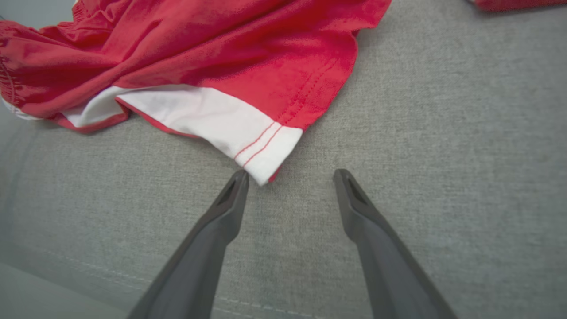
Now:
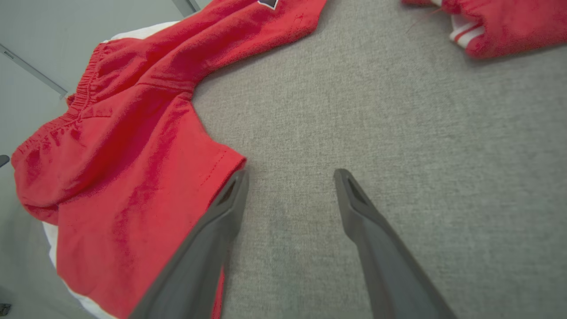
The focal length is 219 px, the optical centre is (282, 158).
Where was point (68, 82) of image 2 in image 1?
hidden
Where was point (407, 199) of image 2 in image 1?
[416, 125]
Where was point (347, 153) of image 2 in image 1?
moved
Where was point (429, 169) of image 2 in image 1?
[438, 99]
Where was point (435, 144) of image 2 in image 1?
[445, 78]
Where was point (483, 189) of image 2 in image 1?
[488, 116]
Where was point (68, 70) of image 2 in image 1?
hidden
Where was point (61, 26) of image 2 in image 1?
out of view
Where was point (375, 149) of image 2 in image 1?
[386, 82]
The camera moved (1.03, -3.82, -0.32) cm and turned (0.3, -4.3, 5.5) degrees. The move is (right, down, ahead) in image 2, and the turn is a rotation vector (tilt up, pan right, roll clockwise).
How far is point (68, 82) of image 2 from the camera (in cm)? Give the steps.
In image 1: hidden, so can't triangulate
Depth by eye ≈ 101.2 cm
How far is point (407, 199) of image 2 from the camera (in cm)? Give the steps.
In image 1: (416, 125)
Lens distortion: small
Without the rotation = (416, 125) rotated by (-0.3, 4.3, -5.5) degrees = (436, 110)
Disparity in y = 110 - 199 = -89 px
Pixels from centre = 110 - 158 = -48 px
Depth = (focal length × move down - pixels from centre × move ahead) / disparity = (219 × (-3.82) - (-48) × (-0.32)) / (-89) = (-836.58 - 15.36) / (-89) = -851.94 / (-89) = 9.6 cm
